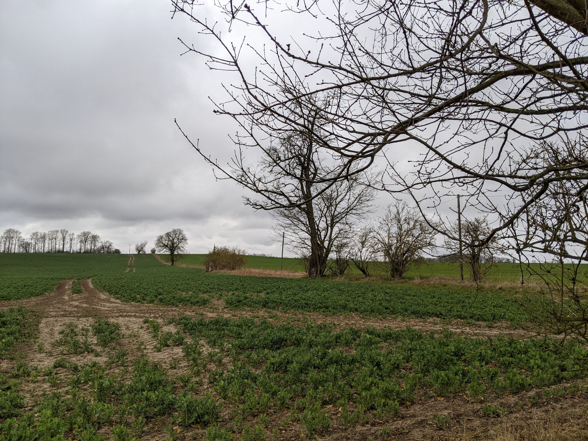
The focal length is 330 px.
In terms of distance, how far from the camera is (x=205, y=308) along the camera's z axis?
1552 centimetres

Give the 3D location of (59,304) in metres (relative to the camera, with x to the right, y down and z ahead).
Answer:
(-13.03, 4.68, 18.27)

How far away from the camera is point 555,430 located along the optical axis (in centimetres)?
379

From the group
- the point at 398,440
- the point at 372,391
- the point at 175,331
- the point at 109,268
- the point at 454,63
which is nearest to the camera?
the point at 454,63

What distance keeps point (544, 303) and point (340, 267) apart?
93.1 ft

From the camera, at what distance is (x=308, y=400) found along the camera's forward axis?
17.1ft

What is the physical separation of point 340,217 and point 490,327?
19690 millimetres

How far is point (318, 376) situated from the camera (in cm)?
594

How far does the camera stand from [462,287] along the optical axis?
71.9 ft

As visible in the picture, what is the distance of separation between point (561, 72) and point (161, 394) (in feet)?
21.1

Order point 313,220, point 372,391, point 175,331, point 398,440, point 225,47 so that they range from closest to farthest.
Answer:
1. point 225,47
2. point 398,440
3. point 372,391
4. point 175,331
5. point 313,220

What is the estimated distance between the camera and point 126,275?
38594 mm

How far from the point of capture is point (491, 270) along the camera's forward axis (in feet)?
11.4

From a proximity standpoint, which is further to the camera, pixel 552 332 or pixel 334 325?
pixel 334 325

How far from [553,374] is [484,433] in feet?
10.3

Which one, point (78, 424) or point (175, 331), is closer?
point (78, 424)

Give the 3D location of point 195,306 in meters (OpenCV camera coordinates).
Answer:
(-4.96, 4.29, 16.50)

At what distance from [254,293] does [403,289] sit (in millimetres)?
9313

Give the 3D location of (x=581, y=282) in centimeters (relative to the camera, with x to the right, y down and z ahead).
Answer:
(277, 60, 316)

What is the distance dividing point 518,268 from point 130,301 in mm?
19712

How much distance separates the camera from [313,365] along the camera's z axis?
681 cm

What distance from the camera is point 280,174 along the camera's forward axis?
3.13 m
